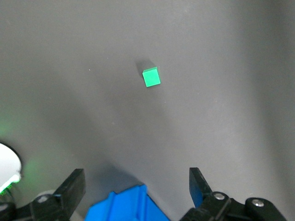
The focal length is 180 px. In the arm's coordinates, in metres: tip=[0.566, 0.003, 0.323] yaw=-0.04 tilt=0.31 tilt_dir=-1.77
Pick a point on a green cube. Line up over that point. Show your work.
Green cube: at (151, 76)
Going straight down, the gripper lands at: (150, 87)
Gap right in the image ≈ 0.004 m
Gap up in the image ≈ 0.035 m
Image right, in the arm's axes = (cos(yaw), sin(yaw)) = (cos(-0.04), sin(-0.04)) = (0.999, -0.040)
Image up, in the arm's axes = (-sin(yaw), cos(yaw)) = (0.040, 0.999)
Move = gap right * image right + gap up * image up = 0.004 * (0.999, -0.040) + 0.035 * (0.040, 0.999) = (0.005, 0.035) m
Target = tip + move = (0.566, 0.003) + (0.005, 0.035) = (0.571, 0.038) m
Length of the move = sqrt(0.005^2 + 0.035^2) = 0.035 m
Lined up before the move (within 0.02 m)? 0.035 >= 0.02, so no
